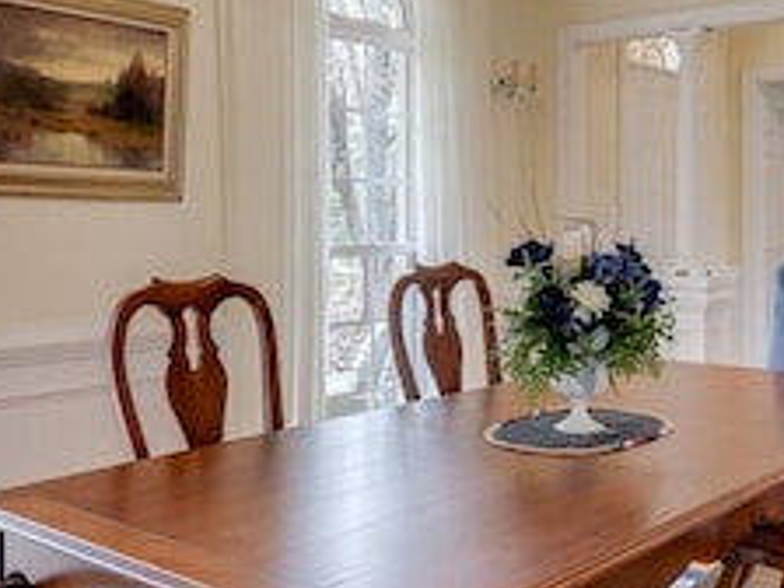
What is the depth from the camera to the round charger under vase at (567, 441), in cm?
229.1
